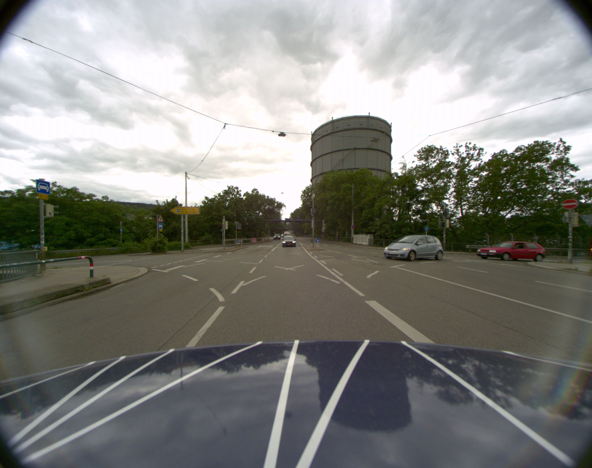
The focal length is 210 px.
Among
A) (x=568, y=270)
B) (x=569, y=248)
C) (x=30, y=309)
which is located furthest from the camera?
(x=569, y=248)

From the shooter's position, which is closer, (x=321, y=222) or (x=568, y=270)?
(x=568, y=270)

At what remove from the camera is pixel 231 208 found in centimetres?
4255

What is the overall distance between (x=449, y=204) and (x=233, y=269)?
29.9m

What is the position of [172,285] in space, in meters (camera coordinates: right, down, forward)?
(-4.28, 1.70, 7.14)

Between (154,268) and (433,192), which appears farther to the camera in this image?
(433,192)

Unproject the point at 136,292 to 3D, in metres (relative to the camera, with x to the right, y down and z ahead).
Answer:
(-4.92, 1.73, 6.36)

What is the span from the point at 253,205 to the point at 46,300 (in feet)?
151

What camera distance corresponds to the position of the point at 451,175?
30.9m

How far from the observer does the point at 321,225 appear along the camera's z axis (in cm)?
6073

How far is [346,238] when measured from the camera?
4129 centimetres

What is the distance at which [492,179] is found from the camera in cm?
2508

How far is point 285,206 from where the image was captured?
6097cm

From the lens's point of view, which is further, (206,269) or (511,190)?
(511,190)

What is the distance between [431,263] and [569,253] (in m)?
23.8

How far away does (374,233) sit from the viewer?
31.1 meters

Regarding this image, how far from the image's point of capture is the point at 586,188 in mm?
23927

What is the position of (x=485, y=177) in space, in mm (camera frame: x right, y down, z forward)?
(21994, -6853, 24302)

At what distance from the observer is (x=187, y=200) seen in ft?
105

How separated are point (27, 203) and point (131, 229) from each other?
911 centimetres

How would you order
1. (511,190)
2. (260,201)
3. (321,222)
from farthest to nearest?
(321,222)
(260,201)
(511,190)

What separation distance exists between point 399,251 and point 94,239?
30.6m

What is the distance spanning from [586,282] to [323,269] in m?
9.49
